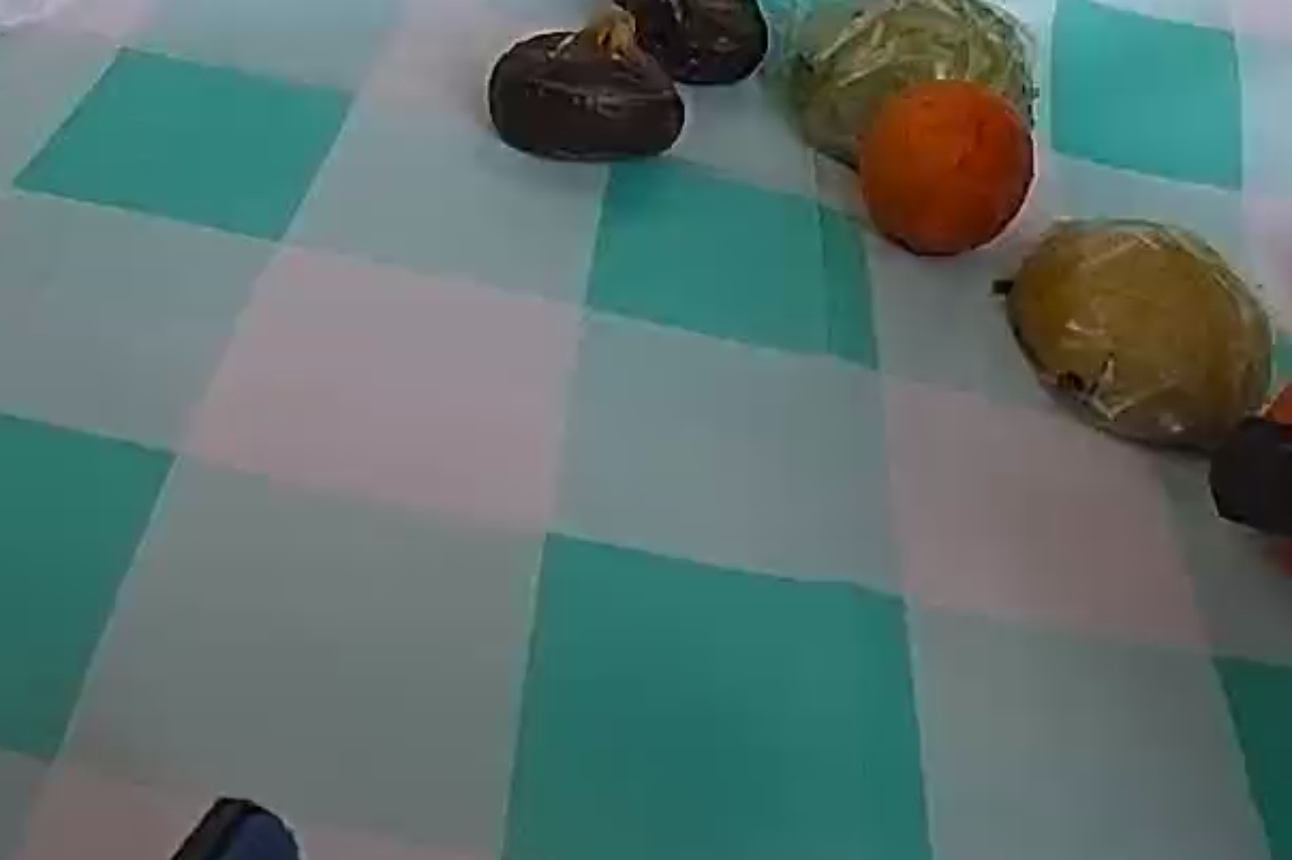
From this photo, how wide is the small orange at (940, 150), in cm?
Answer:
3.8 cm.
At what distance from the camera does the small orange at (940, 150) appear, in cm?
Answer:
27.3 cm.
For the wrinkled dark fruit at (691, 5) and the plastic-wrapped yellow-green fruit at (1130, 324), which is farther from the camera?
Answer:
The wrinkled dark fruit.
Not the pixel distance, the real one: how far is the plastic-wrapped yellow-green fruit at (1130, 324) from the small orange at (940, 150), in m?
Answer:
0.054 m.
